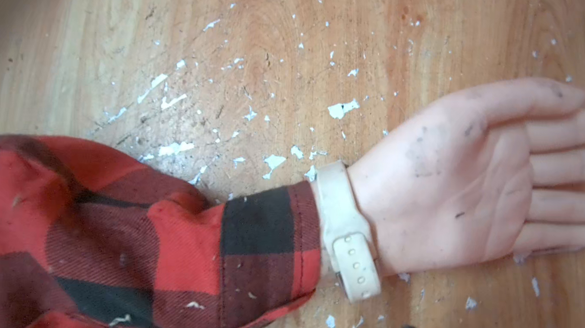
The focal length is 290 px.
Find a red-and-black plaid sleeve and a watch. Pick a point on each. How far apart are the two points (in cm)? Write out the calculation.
Red-and-black plaid sleeve: at (106, 250), depth ≈ 11.2 cm
Watch: at (345, 220), depth ≈ 12.5 cm
Offset across the image ≈ 9.3 cm
Depth offset = 12.5 - 11.2 = 1.3 cm
Total distance = sqrt(offset across the image^2 + depth offset^2) = sqrt(9.3^2 + 1.3^2) = 9.4 cm
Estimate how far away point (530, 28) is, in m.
0.207
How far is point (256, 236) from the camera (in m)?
0.124
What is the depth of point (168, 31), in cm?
18.7
